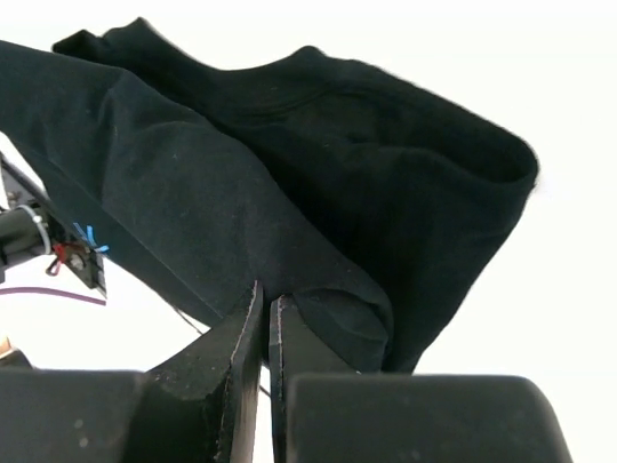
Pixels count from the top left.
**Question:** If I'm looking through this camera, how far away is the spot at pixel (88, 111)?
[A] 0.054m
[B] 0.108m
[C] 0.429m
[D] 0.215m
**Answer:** D

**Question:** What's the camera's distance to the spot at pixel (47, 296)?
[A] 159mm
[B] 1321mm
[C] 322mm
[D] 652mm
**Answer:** D

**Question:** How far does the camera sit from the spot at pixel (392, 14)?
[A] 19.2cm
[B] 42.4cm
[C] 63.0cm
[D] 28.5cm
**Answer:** A

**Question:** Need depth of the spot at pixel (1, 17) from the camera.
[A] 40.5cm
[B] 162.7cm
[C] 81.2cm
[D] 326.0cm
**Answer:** A

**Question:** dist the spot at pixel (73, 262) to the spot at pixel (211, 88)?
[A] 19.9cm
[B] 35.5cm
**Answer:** B

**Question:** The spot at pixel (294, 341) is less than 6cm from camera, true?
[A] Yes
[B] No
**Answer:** B

